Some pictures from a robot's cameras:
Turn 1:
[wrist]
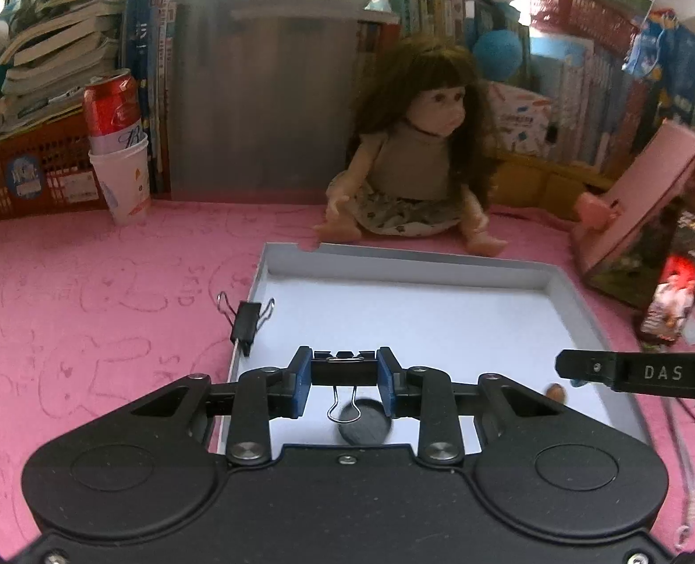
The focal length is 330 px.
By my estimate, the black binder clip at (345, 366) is 134 millimeters from the camera.
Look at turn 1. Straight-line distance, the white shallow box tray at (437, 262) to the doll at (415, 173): 114 millimeters.
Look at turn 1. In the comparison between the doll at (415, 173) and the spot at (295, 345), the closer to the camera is the spot at (295, 345).
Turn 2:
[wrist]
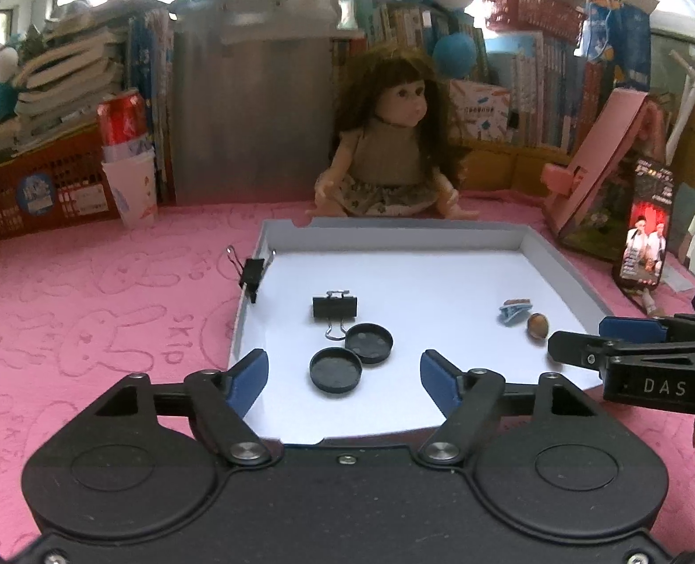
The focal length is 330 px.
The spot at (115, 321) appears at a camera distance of 237 millimeters.
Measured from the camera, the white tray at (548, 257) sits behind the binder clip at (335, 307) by 66 millimeters.
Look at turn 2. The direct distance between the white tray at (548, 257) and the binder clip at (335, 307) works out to 244 millimeters.
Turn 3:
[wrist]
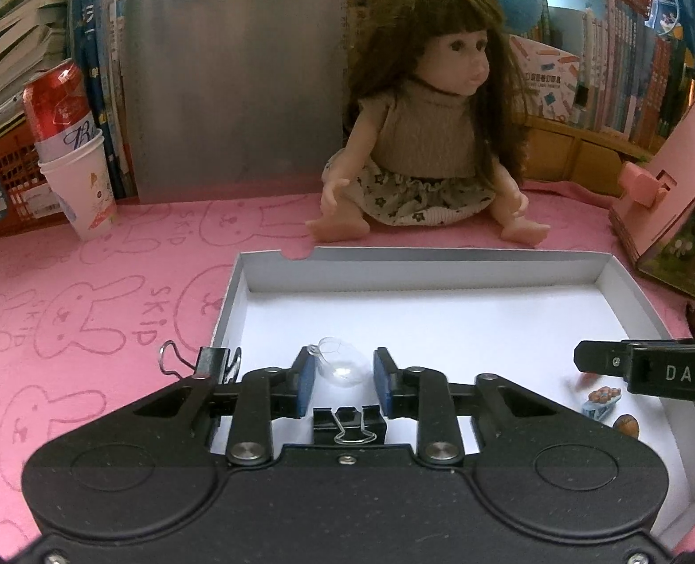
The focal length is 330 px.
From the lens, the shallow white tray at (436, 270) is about 217 millimeters away.
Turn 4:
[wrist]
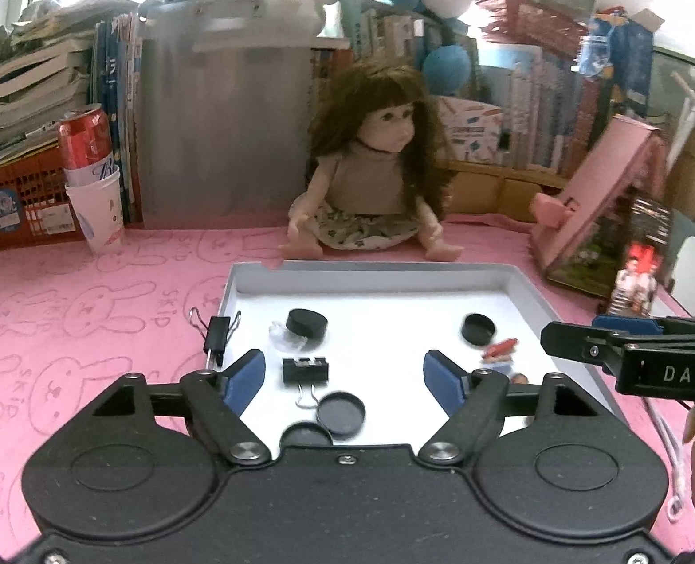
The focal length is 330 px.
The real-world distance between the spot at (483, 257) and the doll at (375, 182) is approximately 180 millimeters.
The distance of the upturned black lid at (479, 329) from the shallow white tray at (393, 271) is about 102 millimeters.
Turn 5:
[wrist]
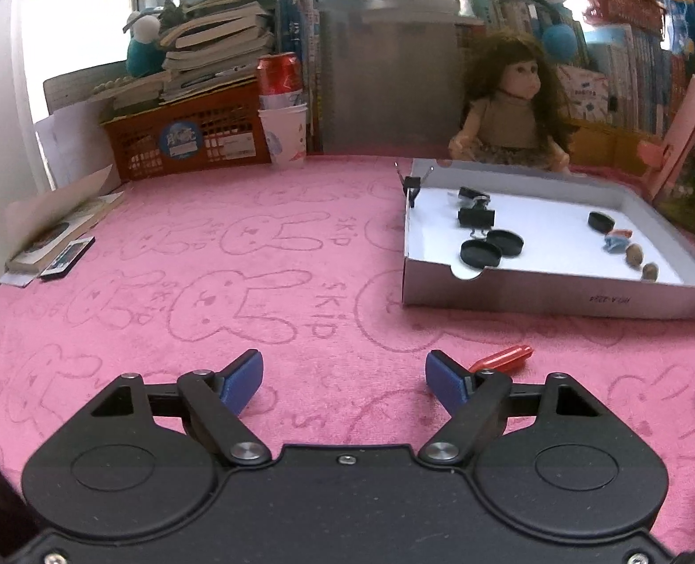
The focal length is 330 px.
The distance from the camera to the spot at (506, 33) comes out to 326 millimeters.
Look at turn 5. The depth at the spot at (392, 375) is 172 millimeters.
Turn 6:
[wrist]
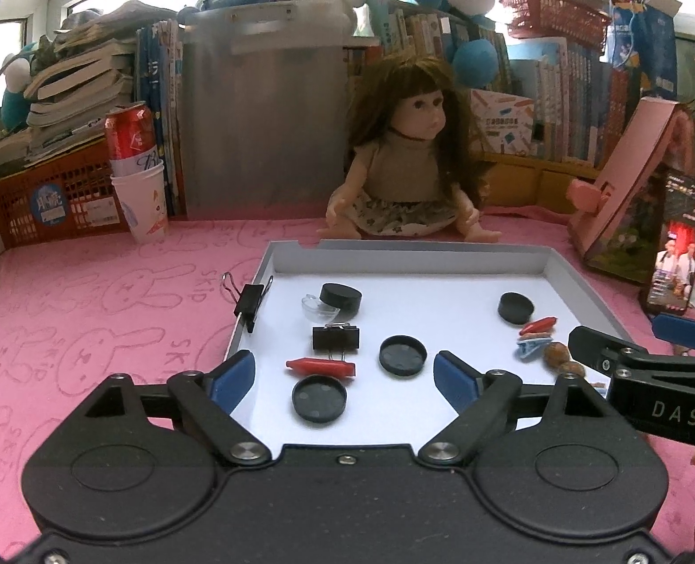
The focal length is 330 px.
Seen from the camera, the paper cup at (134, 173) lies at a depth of 329 millimeters.
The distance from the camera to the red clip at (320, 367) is 211 millimeters.
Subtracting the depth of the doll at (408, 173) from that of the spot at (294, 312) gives -106 millimeters.
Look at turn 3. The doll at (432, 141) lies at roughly 261 millimeters from the camera.
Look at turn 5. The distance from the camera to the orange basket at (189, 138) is 531 millimeters.
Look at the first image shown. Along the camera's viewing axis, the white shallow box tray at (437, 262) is 298 millimeters out.
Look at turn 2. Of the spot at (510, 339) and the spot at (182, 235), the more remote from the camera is the spot at (182, 235).
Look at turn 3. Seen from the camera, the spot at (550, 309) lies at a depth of 218 millimeters.
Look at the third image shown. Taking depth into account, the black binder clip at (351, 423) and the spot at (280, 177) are 263 millimeters apart.
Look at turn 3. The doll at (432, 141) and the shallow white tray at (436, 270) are 121 millimeters apart.
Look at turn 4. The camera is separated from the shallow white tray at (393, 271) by 325 millimeters.
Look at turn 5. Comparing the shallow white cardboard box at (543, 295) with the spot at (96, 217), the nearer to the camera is the shallow white cardboard box at (543, 295).
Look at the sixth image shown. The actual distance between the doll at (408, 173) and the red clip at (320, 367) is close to 265 millimeters.
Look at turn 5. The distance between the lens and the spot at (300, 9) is 398 millimeters.
